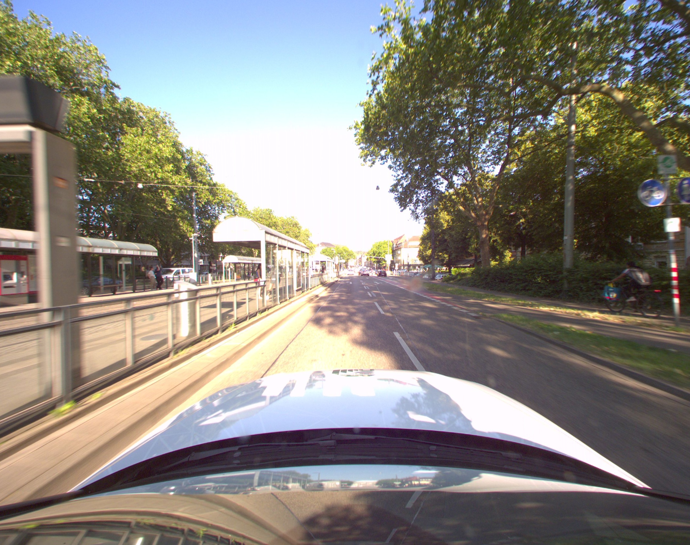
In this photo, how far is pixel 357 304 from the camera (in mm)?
11287

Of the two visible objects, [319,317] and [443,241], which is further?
[443,241]

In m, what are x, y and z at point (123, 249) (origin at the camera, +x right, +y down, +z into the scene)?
(-12.47, -1.15, 14.19)

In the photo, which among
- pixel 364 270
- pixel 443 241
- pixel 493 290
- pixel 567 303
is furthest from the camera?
pixel 364 270

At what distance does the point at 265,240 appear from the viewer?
8275mm

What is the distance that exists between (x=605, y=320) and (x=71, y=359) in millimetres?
10426

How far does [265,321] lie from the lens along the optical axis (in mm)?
6919

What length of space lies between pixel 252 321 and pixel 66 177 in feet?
15.0

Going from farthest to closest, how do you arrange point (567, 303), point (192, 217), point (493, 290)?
point (192, 217), point (493, 290), point (567, 303)

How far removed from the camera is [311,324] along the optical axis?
23.9 feet

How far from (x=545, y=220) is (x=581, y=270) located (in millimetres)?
16378

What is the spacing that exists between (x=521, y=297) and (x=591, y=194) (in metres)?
14.1

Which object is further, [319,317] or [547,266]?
[547,266]

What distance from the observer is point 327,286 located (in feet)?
68.3

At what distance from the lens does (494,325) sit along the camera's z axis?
706 centimetres

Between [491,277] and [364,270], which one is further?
[364,270]

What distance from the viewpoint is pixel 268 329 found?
6.20 metres

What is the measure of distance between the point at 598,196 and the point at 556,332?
78.0 ft

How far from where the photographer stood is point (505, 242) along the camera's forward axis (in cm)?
2895

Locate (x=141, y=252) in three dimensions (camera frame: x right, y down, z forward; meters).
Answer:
(-12.52, -1.09, 15.52)

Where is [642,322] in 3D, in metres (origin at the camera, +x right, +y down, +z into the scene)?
(7.16, 1.24, 6.31)

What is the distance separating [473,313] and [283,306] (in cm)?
680

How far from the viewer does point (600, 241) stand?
20.5m
